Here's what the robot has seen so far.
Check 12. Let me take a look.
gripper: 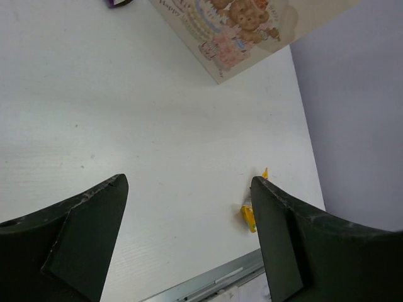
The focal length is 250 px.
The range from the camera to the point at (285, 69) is 29.2 inches.
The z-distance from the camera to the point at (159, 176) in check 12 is 15.5 inches.
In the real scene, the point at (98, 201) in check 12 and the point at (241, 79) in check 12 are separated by 21.2 inches, point to point.
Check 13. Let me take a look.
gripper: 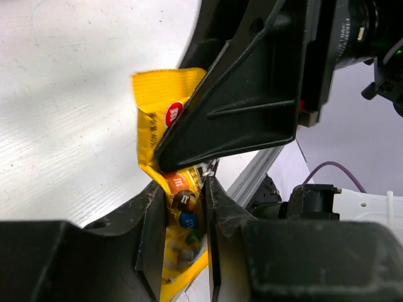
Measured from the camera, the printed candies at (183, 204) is 5.0 inches away.
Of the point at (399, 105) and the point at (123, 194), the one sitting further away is the point at (123, 194).
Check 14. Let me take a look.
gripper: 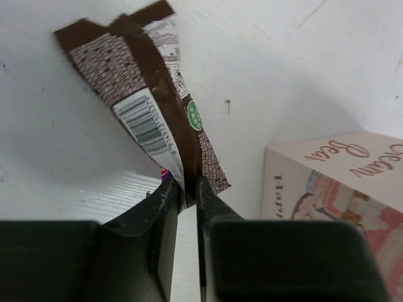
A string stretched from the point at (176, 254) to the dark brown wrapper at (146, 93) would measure 5.1 inches.
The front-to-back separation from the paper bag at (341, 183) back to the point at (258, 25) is 1.2 inches.
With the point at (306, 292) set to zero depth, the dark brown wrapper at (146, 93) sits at 3.8 inches.
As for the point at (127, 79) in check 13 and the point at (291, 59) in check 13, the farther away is the point at (127, 79) in check 13.
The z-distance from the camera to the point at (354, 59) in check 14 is 7.8 inches.
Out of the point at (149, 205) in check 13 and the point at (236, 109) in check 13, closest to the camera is the point at (149, 205) in check 13.
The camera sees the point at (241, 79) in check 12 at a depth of 23.1 inches.
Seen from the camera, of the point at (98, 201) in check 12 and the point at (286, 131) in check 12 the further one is the point at (286, 131) in check 12.
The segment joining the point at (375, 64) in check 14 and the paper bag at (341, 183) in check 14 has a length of 5.6 inches.
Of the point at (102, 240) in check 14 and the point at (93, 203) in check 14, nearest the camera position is the point at (102, 240) in check 14.
